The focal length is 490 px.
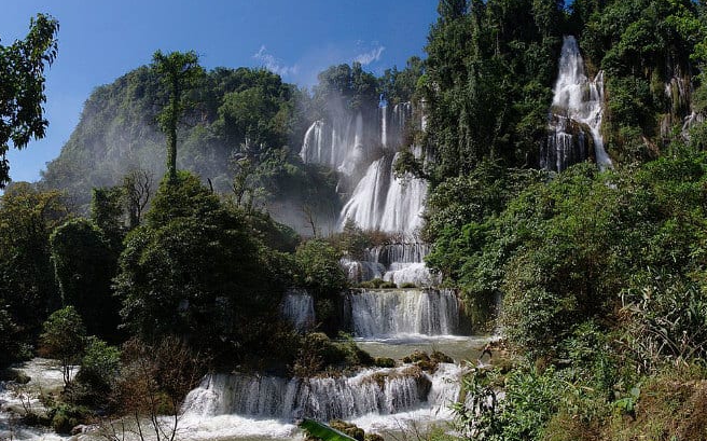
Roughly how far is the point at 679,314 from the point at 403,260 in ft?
68.7

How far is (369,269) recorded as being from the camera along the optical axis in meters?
28.2

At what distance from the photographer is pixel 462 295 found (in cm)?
2063

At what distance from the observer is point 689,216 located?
1172cm

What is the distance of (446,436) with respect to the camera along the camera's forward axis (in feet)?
25.3

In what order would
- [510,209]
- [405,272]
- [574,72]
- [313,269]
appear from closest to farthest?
[510,209] < [313,269] < [405,272] < [574,72]

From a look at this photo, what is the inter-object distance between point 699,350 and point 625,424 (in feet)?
7.05

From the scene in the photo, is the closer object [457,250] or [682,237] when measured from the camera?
[682,237]

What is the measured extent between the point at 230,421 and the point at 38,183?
4764 centimetres

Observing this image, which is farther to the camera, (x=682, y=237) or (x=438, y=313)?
(x=438, y=313)

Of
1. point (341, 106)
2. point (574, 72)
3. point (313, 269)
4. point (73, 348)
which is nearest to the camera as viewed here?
point (73, 348)

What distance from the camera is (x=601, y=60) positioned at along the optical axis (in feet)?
122

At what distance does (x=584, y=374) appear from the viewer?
28.5 ft

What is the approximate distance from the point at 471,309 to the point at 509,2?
3222cm

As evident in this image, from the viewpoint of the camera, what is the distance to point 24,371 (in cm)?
1747

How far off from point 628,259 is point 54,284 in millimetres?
24150

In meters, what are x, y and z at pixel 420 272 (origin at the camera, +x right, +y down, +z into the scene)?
(3.63, 2.79, 26.34)

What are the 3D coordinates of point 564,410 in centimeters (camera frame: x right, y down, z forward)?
(284, 256, 658)

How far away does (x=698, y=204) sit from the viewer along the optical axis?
41.2ft

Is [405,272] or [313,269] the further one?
[405,272]

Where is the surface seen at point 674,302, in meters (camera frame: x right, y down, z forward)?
(5.10, 1.30, 7.76)

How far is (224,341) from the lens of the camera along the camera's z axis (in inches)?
626

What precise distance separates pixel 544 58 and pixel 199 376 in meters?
36.4
